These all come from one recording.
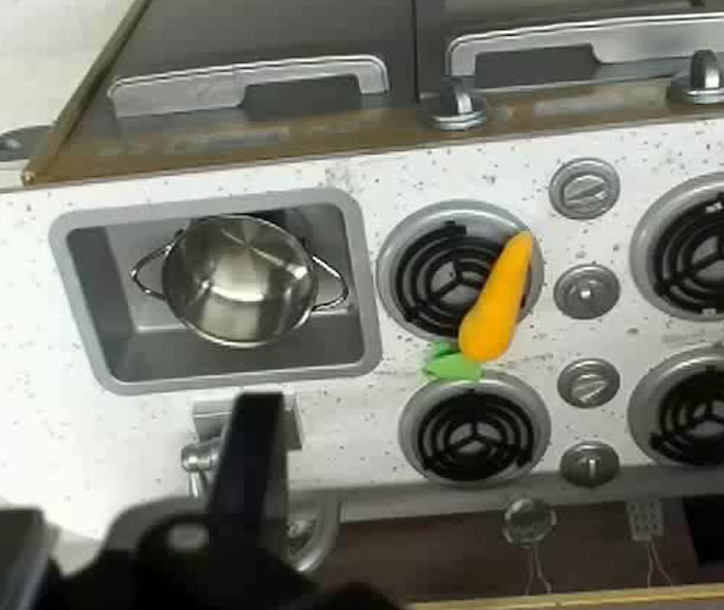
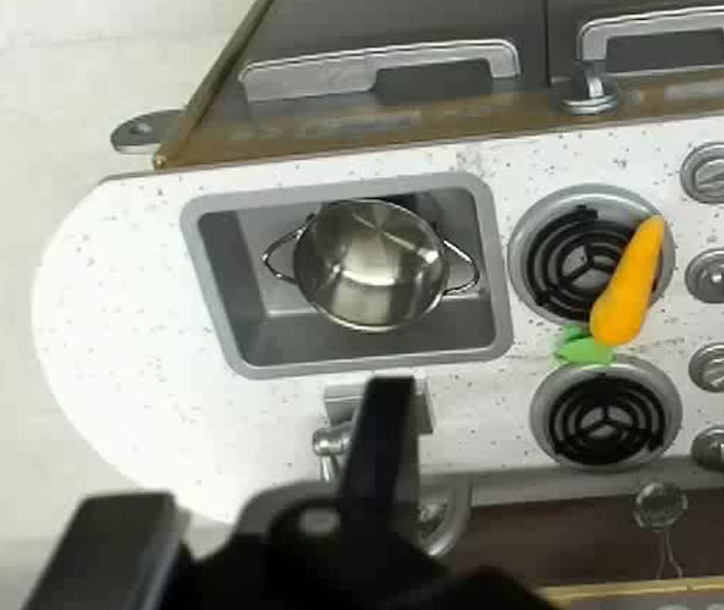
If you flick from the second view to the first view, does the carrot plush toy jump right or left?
left

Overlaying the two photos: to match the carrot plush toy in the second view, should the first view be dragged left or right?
right

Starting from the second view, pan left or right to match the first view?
right

